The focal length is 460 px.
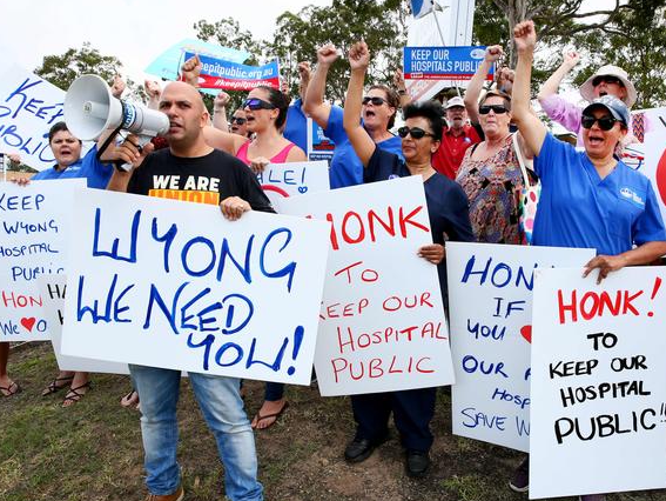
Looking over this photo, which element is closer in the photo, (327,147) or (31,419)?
(31,419)

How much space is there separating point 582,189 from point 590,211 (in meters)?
0.11

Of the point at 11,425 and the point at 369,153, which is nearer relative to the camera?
the point at 369,153

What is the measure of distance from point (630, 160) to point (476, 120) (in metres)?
1.26

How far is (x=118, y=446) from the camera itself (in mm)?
2941

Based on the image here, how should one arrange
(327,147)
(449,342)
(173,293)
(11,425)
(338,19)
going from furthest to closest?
(338,19) → (327,147) → (11,425) → (449,342) → (173,293)

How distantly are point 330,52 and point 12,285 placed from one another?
9.46ft

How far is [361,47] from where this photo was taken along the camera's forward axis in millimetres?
2415

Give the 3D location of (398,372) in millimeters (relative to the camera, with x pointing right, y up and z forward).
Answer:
(345, -636, 2406)

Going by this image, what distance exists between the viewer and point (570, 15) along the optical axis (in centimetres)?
1556

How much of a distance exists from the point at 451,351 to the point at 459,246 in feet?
1.95

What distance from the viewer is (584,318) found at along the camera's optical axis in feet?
6.81

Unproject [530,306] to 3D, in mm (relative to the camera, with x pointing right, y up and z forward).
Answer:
(987, -279, 2303)

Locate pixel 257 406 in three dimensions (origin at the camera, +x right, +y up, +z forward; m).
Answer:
(-0.56, -1.16, 3.43)

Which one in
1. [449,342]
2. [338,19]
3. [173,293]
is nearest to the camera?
[173,293]

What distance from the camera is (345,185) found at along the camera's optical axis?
10.4 ft

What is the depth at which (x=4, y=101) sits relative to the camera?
4257 millimetres

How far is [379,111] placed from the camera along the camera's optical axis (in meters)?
3.04

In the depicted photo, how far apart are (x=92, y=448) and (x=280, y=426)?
1.20 meters

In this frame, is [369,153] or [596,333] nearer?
[596,333]

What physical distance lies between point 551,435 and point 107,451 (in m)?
2.58

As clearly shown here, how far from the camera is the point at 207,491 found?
2445 mm

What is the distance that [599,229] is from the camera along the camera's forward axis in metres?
2.17
